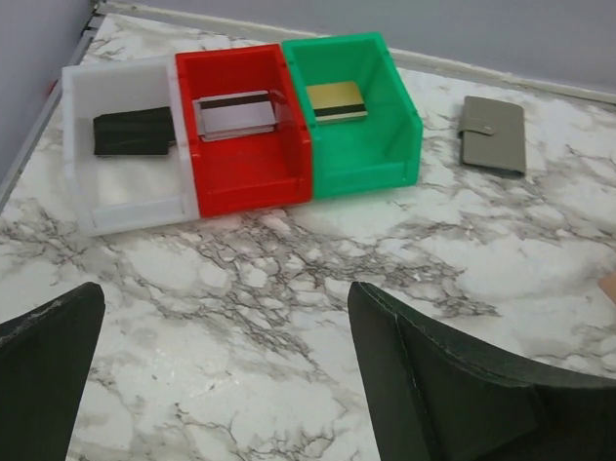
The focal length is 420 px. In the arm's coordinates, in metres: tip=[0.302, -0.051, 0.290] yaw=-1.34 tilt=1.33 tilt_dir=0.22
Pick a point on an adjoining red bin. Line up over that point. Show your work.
Adjoining red bin: pixel (251, 170)
Spot straight below the gripper: (226, 389)
Offset right in the image ≈ 0.025 m
Offset up in the image ≈ 0.243 m
Image right, in the arm's axes = (cos(yaw), sin(yaw)) = (cos(-1.34), sin(-1.34)) = (0.229, -0.973)
Image up, in the arm's axes = (-sin(yaw), cos(yaw)) = (0.973, 0.229)
Move = offset right × image right + offset up × image up = 0.025 × (0.229, -0.973) + 0.243 × (0.973, 0.229) = (0.242, 0.031) m
Target = tip + move = (0.302, -0.051) + (0.242, 0.031) = (0.544, -0.020) m
Distance to move = √(0.242² + 0.031²) = 0.244 m
Lined up before the move (within 0.02 m)? 0.244 ≥ 0.02, so no
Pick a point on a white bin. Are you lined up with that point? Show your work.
White bin: pixel (130, 190)
Spot straight below the gripper: (226, 389)
Offset right in the image ≈ -0.113 m
Offset up in the image ≈ 0.215 m
Image right, in the arm's axes = (cos(yaw), sin(yaw)) = (cos(-1.34), sin(-1.34)) = (0.229, -0.973)
Image up, in the arm's axes = (-sin(yaw), cos(yaw)) = (0.973, 0.229)
Move = offset right × image right + offset up × image up = -0.113 × (0.229, -0.973) + 0.215 × (0.973, 0.229) = (0.183, 0.159) m
Target = tip + move = (0.302, -0.051) + (0.183, 0.159) = (0.485, 0.108) m
Distance to move = √(0.183² + 0.159²) = 0.242 m
Lined up (within 0.02 m)? 0.242 ≥ 0.02, so no
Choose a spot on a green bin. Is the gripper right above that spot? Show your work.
Green bin: pixel (366, 150)
Spot straight below the gripper: (226, 389)
Offset right in the image ≈ 0.166 m
Offset up in the image ≈ 0.273 m
Image right, in the arm's axes = (cos(yaw), sin(yaw)) = (cos(-1.34), sin(-1.34)) = (0.229, -0.973)
Image up, in the arm's axes = (-sin(yaw), cos(yaw)) = (0.973, 0.229)
Move = offset right × image right + offset up × image up = 0.166 × (0.229, -0.973) + 0.273 × (0.973, 0.229) = (0.304, -0.099) m
Target = tip + move = (0.302, -0.051) + (0.304, -0.099) = (0.606, -0.150) m
Distance to move = √(0.304² + (-0.099)²) = 0.320 m
Lined up (within 0.02 m)? 0.320 ≥ 0.02, so no
